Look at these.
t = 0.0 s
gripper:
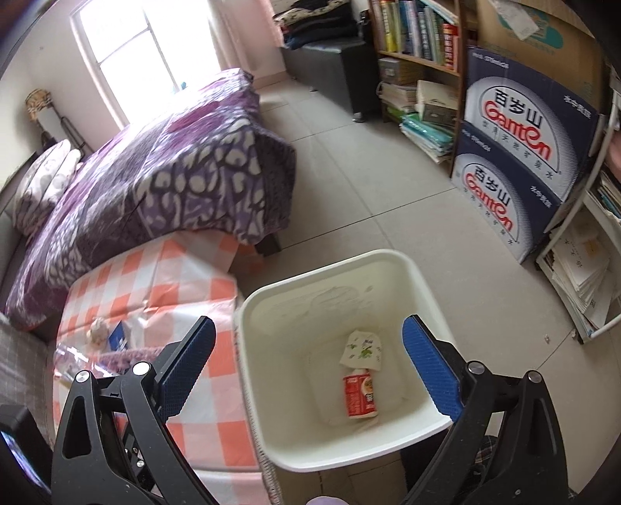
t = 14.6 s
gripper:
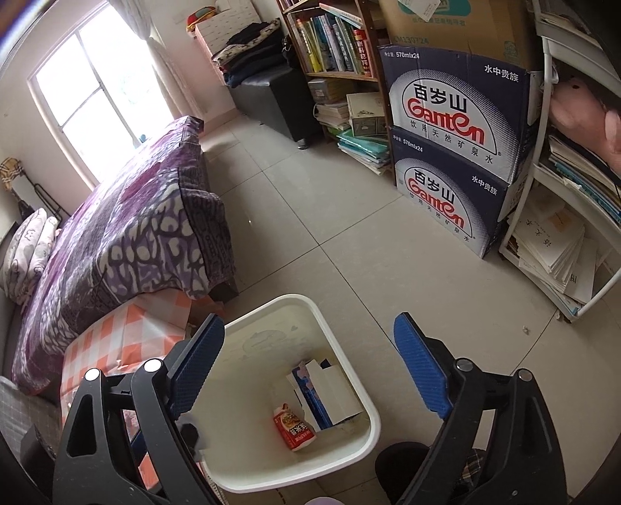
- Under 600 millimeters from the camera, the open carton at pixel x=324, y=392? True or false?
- True.
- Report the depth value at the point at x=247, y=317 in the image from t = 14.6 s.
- The depth is 306 millimeters.
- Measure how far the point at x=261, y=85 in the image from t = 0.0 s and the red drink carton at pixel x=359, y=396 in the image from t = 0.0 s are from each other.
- About 2442 millimeters.
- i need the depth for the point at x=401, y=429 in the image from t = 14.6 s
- Roughly 357 millimeters from the viewpoint.
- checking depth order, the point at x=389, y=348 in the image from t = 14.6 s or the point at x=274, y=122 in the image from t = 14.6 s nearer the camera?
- The point at x=389, y=348 in the image from t = 14.6 s, by the look of it.
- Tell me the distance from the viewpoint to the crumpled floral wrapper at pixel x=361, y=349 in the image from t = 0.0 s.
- 442 millimeters or so.
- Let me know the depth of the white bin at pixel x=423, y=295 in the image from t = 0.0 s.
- The camera is 248 millimeters from the white bin at pixel x=423, y=295 in the image from t = 0.0 s.
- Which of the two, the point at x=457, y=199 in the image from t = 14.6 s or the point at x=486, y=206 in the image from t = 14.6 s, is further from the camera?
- The point at x=457, y=199 in the image from t = 14.6 s, I'd say.
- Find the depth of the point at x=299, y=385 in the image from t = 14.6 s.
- The camera is 424 millimeters from the point at x=299, y=385 in the image from t = 14.6 s.
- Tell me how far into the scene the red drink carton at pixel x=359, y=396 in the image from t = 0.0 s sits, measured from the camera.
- I'd say 385 millimeters.
